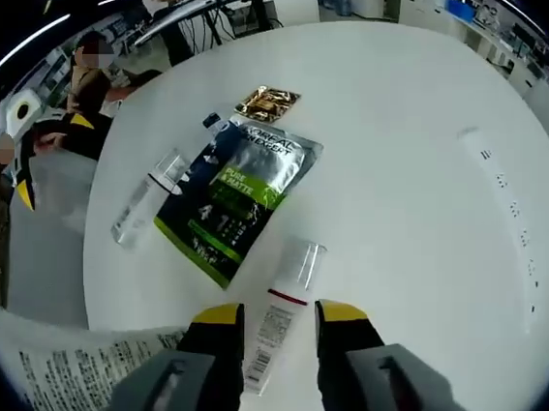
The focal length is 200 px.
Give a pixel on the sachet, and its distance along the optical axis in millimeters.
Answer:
(235,199), 183 millimeters

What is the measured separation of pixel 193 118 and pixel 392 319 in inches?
12.75

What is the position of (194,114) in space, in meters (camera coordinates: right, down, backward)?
(-0.116, -0.131, -0.257)

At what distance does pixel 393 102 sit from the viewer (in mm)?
202

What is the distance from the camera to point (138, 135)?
275 millimetres

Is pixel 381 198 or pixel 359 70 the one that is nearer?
pixel 381 198

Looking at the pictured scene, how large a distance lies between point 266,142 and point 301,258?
0.396 feet

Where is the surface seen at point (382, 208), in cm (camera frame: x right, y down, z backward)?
(9.2, 0.2, -15.7)

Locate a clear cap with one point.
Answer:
(300, 266)

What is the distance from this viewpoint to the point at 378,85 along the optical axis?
21.8 cm

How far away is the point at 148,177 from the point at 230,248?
120 mm

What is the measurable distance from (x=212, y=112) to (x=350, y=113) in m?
0.177

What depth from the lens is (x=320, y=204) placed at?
0.169 m

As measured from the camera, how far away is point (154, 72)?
3.414ft

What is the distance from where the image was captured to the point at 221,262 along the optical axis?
0.535ft

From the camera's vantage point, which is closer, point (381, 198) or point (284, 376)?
point (284, 376)

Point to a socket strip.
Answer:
(504, 199)

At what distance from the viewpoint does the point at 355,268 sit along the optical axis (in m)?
0.143

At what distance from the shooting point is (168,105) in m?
0.289

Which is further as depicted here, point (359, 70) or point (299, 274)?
point (359, 70)
